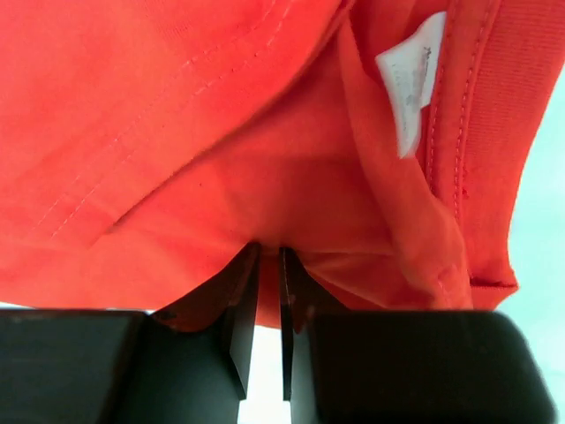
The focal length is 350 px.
Q1. Depth check: which is nearer the camera, point (274, 119) or point (154, 209)?
A1. point (274, 119)

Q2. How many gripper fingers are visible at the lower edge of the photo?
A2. There are two gripper fingers visible.

Q3. Between point (247, 175) and point (502, 56), which is nearer the lens?
A3. point (502, 56)

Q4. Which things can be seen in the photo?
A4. Red fabric, a white tag, dark gripper fingers, a pale surface

Q5. At what distance from the camera does the white label @ (413, 84) appear? (Unit: millimetres) Just the number.
A5. 93

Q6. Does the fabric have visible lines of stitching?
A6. Yes, it does.

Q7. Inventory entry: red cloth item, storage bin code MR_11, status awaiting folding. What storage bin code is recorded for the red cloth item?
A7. MR_11

